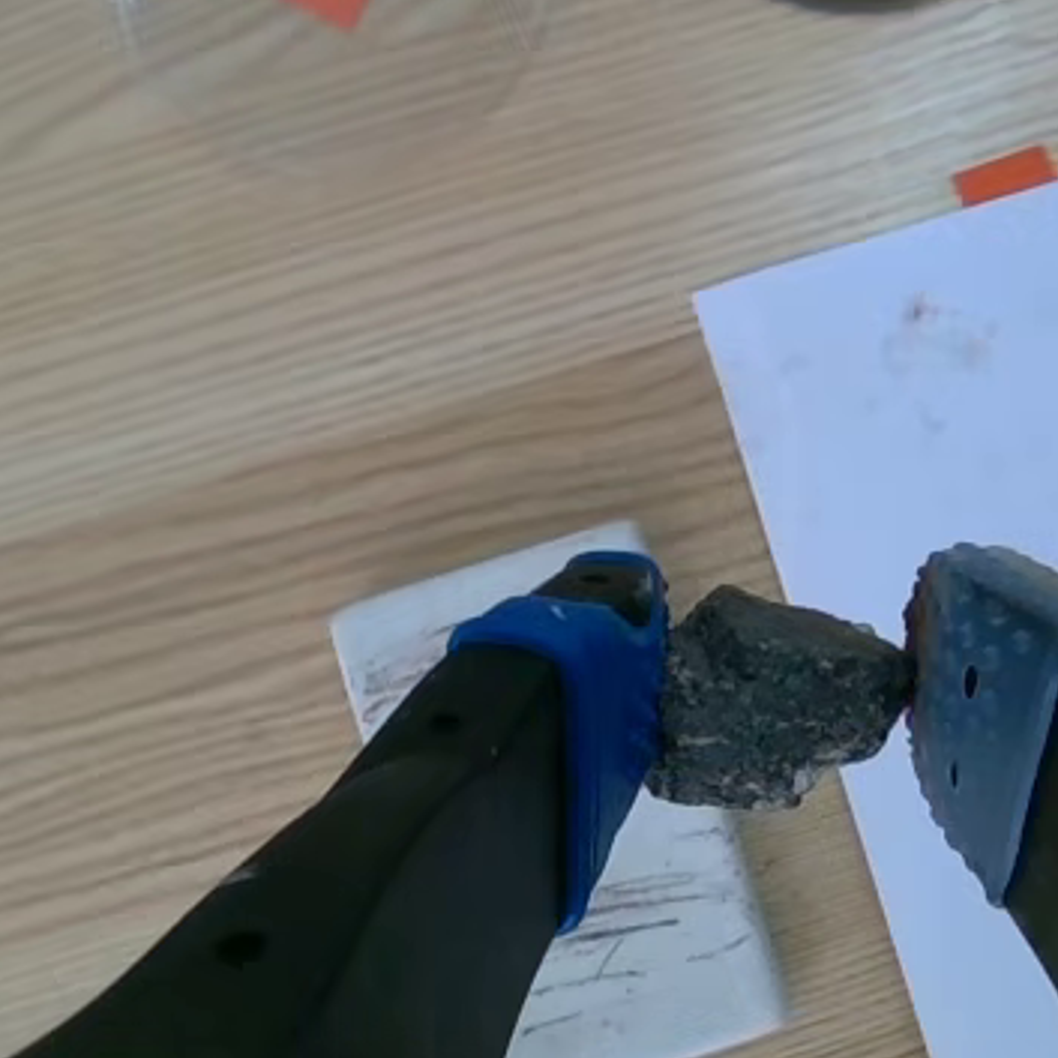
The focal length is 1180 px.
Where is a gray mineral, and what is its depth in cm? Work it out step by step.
Pixel: (783, 696)
Opposite edges: (667, 690), (893, 723)
Size in the image = √((893 - 667)² + (723 - 690)²) = 228 px
True size ≈ 2.6 cm
Depth = focal length · true size / size in the image = 1180 · 2.6 / 228 = 13.5 cm
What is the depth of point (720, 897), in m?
0.218
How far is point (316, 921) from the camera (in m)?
0.078
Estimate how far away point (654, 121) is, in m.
0.238
